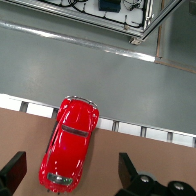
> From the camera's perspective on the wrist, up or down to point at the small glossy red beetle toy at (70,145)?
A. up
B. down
A
